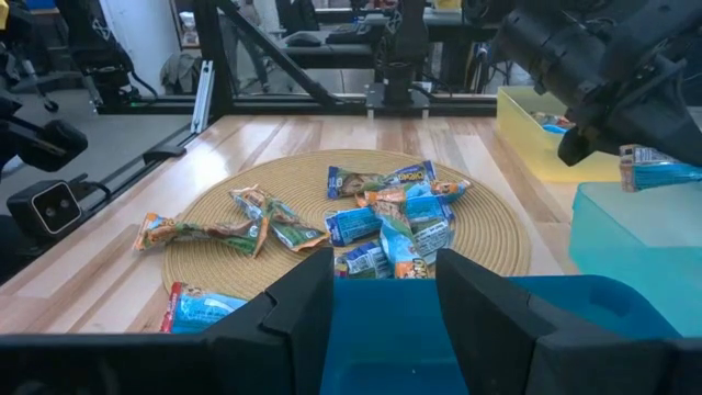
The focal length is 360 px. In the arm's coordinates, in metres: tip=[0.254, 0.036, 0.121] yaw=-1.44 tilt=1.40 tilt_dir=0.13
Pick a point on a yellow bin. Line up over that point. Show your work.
Yellow bin: at (534, 143)
Spot straight below the gripper: below the image
Offset right in the image ~ 0.236 m
Offset up in the image ~ 0.363 m
Image right, in the arm's axes = (cos(yaw), sin(yaw)) = (cos(-1.44), sin(-1.44)) = (0.130, -0.991)
Image up, in the arm's axes = (-sin(yaw), cos(yaw)) = (0.991, 0.130)
Move = offset right * image right + offset up * image up = 0.236 * (0.130, -0.991) + 0.363 * (0.991, 0.130) = (0.390, -0.187) m
New position = tip + move = (0.254, 0.036) + (0.390, -0.187) = (0.644, -0.151) m
Distance to move = sqrt(0.390**2 + (-0.187)**2) = 0.433 m
Lined up to begin with (within 0.02 m)? 0.433 >= 0.02, so no
